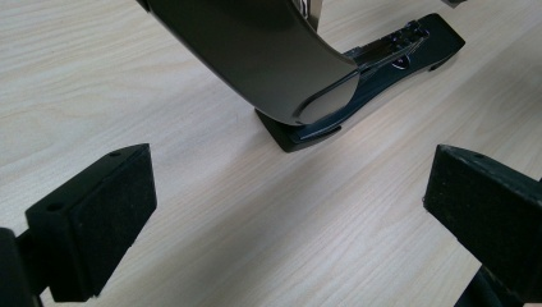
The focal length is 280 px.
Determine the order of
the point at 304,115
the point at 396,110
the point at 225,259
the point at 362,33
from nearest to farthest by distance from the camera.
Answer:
the point at 304,115 → the point at 225,259 → the point at 396,110 → the point at 362,33

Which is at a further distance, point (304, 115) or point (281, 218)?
point (281, 218)

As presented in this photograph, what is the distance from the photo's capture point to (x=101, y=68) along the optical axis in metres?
0.190

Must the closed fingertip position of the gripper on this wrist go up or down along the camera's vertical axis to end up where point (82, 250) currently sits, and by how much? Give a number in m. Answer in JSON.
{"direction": "down", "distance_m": 0.019}

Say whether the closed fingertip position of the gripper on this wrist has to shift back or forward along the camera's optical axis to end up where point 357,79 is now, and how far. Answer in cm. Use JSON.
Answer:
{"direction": "forward", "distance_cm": 2.3}

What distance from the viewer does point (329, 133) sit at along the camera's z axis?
0.203 m

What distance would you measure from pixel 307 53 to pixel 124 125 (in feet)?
0.461

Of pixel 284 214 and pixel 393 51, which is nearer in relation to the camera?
pixel 284 214

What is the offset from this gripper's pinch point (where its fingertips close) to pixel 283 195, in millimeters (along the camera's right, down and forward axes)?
(-2, 26, 74)

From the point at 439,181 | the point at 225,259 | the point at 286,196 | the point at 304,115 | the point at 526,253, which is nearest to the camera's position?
the point at 526,253

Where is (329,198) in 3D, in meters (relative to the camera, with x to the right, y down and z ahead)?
(0.040, 0.031, 0.192)

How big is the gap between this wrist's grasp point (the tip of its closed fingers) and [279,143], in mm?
86

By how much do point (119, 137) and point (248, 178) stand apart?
8.6 cm

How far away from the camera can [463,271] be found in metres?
0.195

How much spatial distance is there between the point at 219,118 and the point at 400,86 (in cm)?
16.9

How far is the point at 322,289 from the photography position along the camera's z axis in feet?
0.549

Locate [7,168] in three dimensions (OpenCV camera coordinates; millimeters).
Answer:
(-147, 8, 153)

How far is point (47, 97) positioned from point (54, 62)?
2.8cm

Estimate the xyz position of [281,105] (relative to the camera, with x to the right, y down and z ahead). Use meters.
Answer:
(0.004, -0.019, 0.111)

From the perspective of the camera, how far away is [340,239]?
0.599 feet

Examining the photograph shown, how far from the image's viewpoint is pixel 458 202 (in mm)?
79

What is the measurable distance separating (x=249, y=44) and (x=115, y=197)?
0.175ft

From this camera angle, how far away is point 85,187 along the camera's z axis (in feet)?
0.217

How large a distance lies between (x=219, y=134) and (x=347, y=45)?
0.153 meters

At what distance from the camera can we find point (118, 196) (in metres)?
0.075

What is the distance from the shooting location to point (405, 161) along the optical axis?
0.724 feet

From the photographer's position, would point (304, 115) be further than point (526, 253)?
Yes
